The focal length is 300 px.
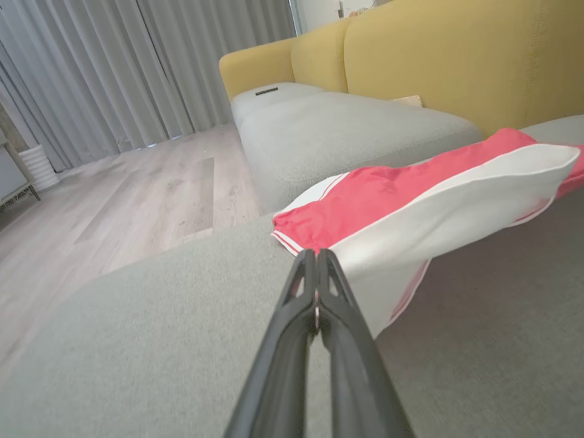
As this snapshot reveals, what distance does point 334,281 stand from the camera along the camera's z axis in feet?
0.287

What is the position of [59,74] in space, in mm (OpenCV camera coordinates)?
(-2376, -1479, 3166)

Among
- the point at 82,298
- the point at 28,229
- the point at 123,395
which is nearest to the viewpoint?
the point at 123,395

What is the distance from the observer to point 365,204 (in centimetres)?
37.1

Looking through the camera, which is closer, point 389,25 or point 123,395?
point 123,395

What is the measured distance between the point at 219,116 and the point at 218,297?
12.040 feet

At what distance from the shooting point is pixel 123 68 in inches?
128.30

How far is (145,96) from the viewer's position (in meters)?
3.411

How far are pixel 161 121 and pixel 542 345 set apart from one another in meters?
3.956

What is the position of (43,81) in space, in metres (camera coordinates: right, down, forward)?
(-2.541, -1.406, 3.166)

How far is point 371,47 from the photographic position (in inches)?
49.42

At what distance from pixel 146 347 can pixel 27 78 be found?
4.108 metres

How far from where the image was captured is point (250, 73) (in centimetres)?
271.4

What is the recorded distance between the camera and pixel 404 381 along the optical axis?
0.631 feet

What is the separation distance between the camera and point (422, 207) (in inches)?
4.92

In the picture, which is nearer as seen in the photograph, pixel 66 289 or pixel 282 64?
pixel 66 289

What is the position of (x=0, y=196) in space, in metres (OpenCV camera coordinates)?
(-2.048, -0.161, 2.159)

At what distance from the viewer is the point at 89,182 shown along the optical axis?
8.794 ft

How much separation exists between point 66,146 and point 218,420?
4193mm

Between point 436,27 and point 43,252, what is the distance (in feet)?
6.455

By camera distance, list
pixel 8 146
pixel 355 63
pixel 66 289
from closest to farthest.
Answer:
pixel 66 289 → pixel 355 63 → pixel 8 146

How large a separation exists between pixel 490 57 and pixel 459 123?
16.7 centimetres

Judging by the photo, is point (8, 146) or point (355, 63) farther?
point (8, 146)
